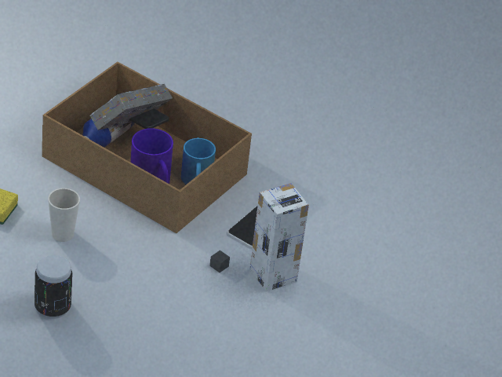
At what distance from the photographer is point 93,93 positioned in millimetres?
4111

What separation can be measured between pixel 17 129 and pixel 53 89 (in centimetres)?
16.7

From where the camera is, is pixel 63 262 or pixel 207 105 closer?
pixel 63 262

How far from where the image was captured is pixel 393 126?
4.252m

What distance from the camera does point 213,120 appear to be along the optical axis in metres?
4.042

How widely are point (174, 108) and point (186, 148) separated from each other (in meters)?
0.133

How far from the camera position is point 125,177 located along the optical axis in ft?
12.844

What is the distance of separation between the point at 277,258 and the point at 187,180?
1.214 feet

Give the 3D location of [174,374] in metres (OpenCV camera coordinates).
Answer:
(-0.152, 0.368, 3.601)

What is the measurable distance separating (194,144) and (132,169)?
0.197 metres

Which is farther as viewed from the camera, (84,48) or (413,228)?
(84,48)

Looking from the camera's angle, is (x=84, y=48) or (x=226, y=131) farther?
(x=84, y=48)

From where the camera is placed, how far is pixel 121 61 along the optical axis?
14.240ft

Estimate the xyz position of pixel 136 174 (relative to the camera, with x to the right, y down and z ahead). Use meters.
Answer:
(-0.244, -0.029, 3.885)

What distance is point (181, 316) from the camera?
3723 millimetres

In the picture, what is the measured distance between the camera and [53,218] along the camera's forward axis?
12.505 ft

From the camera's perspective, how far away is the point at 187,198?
12.709 ft
